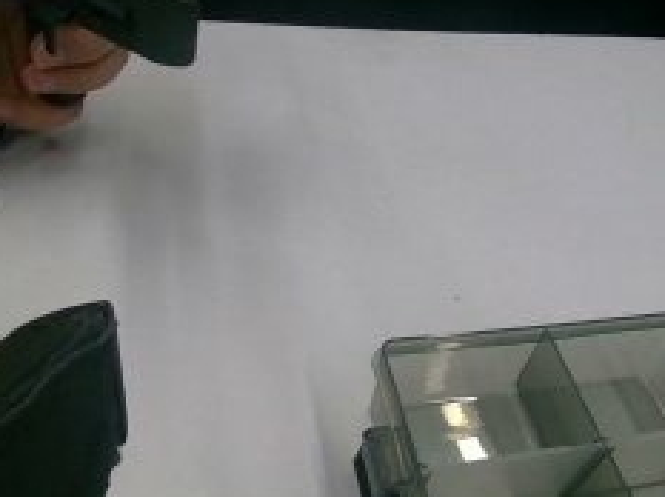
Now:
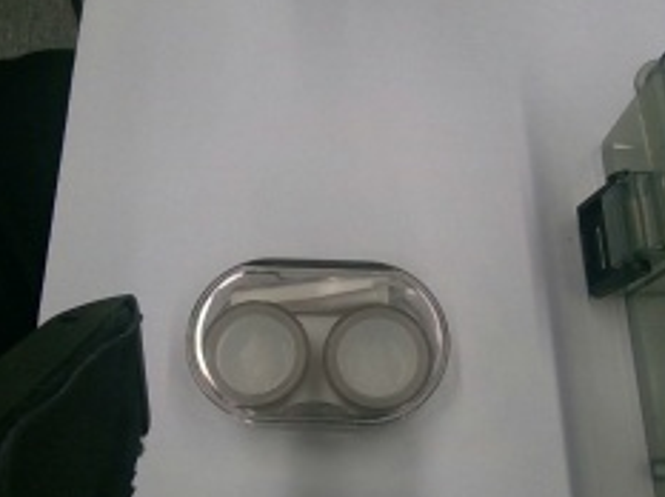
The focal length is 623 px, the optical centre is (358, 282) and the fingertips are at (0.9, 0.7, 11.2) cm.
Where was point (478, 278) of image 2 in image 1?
out of view
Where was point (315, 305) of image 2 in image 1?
out of view
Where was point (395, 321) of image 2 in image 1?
out of view
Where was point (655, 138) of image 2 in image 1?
[390, 402]
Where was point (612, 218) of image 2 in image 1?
[369, 464]
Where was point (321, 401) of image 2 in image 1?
out of view
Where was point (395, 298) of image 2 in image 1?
out of view
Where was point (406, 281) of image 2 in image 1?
out of view
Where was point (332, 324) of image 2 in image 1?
out of view
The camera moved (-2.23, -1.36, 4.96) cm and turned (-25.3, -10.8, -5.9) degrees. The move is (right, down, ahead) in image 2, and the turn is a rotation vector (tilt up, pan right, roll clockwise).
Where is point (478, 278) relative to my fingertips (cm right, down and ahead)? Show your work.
Match in image 1: out of view, so can't triangulate
Estimated depth: about 17.6 cm
Right of the camera = (x - centre x) * depth / focal length = (478 - 358) * 17.6 / 623 = 3.4 cm
Down from the camera = (y - centre y) * depth / focal length = (278 - 282) * 17.6 / 623 = -0.1 cm
Offset = (right, down, depth) - fingertips = (3.4, -0.1, 17.6) - (0.9, 0.7, 11.2) = (2.5, -0.8, 6.4) cm
Would the fingertips close on that exact spot? no
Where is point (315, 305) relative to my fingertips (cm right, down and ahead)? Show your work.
Match in image 1: out of view, so can't triangulate
Estimated depth: about 15.5 cm
Right of the camera = (x - centre x) * depth / focal length = (315 - 358) * 15.5 / 623 = -1.1 cm
Down from the camera = (y - centre y) * depth / focal length = (305 - 282) * 15.5 / 623 = 0.6 cm
Offset = (right, down, depth) - fingertips = (-1.1, 0.6, 15.5) - (0.9, 0.7, 11.2) = (-2.0, -0.1, 4.3) cm
Would the fingertips close on that exact spot? no
